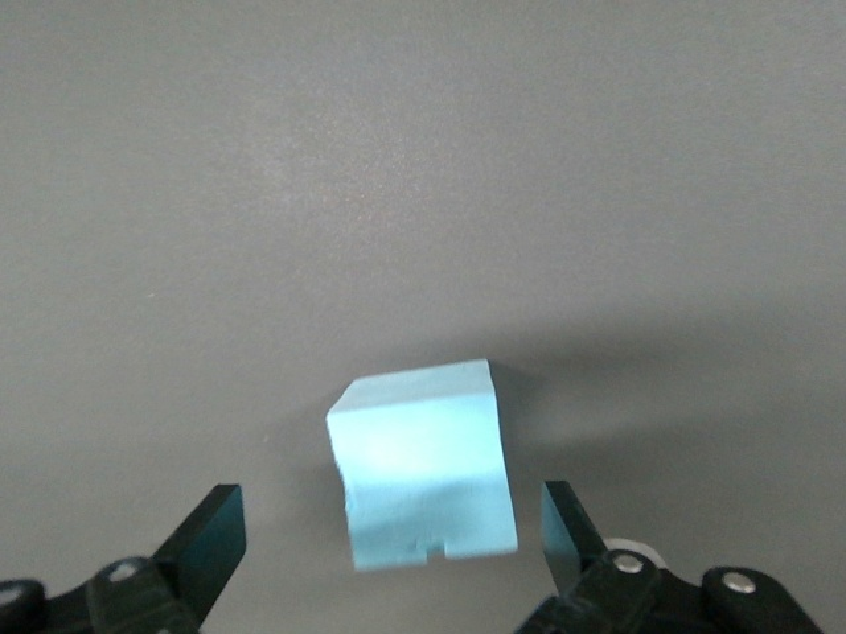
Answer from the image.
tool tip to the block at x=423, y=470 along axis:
0.3 in
